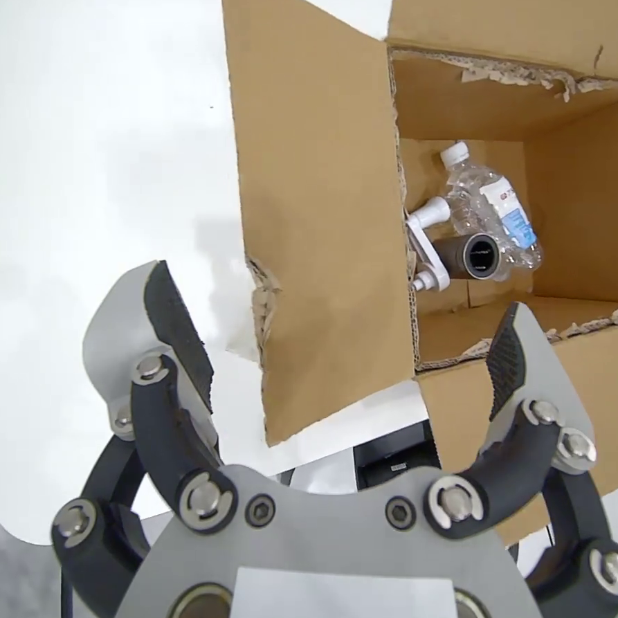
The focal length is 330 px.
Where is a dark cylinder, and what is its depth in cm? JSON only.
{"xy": [469, 257], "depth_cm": 37.8}
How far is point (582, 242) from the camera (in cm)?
39.2
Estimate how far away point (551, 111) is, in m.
0.347
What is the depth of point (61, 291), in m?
0.303
